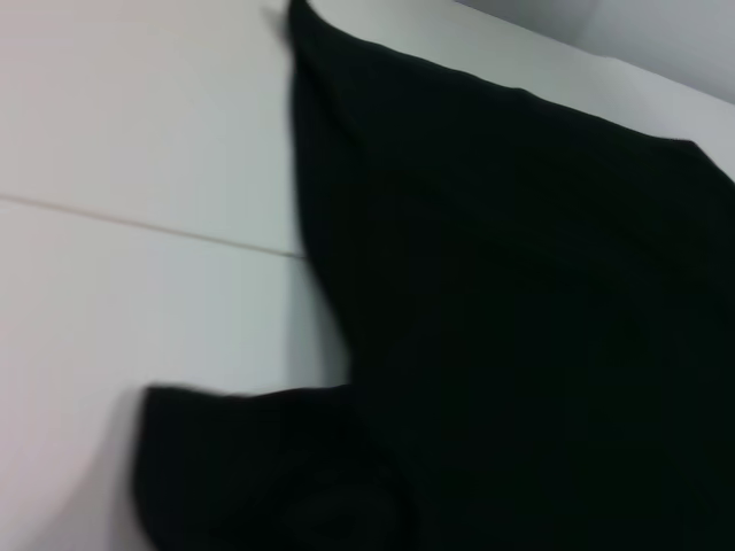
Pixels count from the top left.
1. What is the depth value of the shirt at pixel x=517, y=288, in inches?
It's roughly 17.0 inches from the lens.
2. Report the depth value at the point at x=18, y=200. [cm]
The depth is 32.4 centimeters.
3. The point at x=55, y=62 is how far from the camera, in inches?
Close to 16.5 inches.
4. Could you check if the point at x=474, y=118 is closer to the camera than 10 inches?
No.
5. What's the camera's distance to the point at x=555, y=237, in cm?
About 50.0 centimeters from the camera.
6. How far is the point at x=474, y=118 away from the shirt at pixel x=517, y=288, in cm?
They're about 22.5 centimeters apart.
